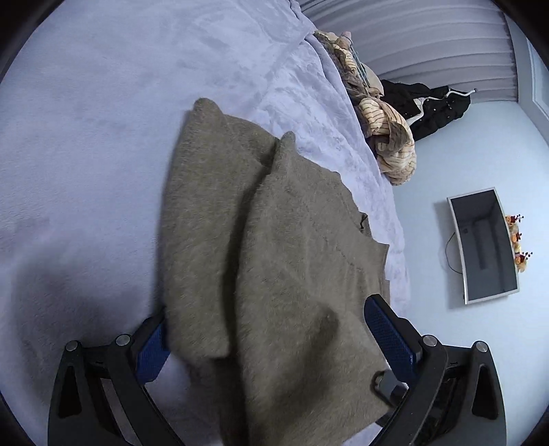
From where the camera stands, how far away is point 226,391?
0.097m

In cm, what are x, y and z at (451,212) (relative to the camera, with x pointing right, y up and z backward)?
(124.2, 15.3, -112.3)

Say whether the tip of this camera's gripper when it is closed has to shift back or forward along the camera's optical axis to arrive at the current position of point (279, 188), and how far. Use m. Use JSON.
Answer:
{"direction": "forward", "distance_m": 0.028}

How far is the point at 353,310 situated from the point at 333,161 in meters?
0.214

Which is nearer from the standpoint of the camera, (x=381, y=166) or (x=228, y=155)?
(x=228, y=155)

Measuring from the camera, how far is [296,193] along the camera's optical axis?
181mm

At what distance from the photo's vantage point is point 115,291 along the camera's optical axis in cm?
7.2

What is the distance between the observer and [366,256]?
337 millimetres

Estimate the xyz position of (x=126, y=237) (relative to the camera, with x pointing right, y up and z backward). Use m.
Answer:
(-0.072, -0.002, -0.083)

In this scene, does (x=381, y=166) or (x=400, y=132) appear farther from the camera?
(x=381, y=166)

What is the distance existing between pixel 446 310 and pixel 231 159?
150.3 centimetres

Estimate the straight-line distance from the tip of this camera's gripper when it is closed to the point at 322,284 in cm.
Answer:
8.8

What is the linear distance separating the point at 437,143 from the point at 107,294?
6.815 ft

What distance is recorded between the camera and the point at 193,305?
0.294 ft

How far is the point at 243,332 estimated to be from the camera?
94 mm

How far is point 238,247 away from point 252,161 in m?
0.071

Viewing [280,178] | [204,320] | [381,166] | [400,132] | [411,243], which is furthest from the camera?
[411,243]

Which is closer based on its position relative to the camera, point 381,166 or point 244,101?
point 244,101

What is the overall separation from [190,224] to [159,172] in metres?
0.041

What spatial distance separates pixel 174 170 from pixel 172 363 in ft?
0.349

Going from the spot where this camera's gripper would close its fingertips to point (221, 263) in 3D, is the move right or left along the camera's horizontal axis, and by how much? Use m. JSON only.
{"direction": "left", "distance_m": 0.029}

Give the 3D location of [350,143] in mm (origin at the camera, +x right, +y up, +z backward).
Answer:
(160, 195, -407)

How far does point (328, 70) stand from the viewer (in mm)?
440

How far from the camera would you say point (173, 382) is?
0.283 feet

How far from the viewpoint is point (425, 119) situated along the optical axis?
1.248 meters

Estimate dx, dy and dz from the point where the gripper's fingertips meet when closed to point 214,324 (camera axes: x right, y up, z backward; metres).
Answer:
(-0.030, -0.009, 0.037)

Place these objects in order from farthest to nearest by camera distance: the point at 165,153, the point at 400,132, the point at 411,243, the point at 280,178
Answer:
the point at 411,243, the point at 400,132, the point at 280,178, the point at 165,153
